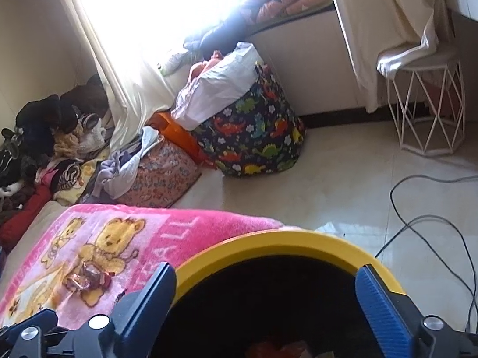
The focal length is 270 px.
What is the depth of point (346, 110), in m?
1.366
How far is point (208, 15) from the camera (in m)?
1.306
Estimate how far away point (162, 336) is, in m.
0.245
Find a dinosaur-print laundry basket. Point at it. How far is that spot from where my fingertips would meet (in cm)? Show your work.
Where the fingertips would meet: pixel (268, 271), depth ~ 12.9 cm
Dinosaur-print laundry basket: pixel (254, 134), depth ~ 119.6 cm
Ahead = object depth - fingertip depth = 119.6 - 12.9 = 106.7 cm
Right of the fingertips ~ -5.3 cm
Down from the fingertips ~ -32.2 cm
Distance = sqrt(ahead**2 + right**2 + down**2) = sqrt(106.7**2 + (-5.3)**2 + (-32.2)**2) = 111.6 cm
